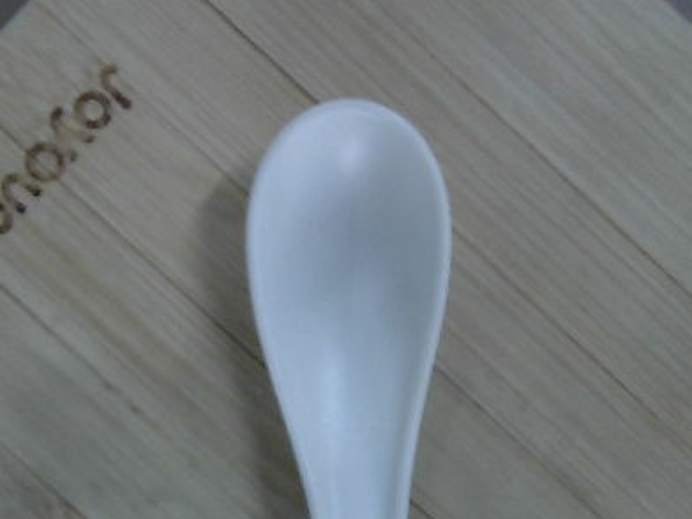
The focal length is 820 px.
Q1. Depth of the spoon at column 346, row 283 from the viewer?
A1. 149 mm.

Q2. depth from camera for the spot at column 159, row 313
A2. 156 mm.

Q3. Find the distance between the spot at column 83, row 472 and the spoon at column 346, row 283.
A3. 63 mm.

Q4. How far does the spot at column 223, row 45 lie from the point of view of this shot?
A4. 157 mm.

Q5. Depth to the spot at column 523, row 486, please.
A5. 164 mm.

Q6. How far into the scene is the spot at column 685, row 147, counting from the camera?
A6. 168 mm.

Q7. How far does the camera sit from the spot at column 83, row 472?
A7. 155 mm.

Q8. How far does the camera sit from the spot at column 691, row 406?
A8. 168 mm.

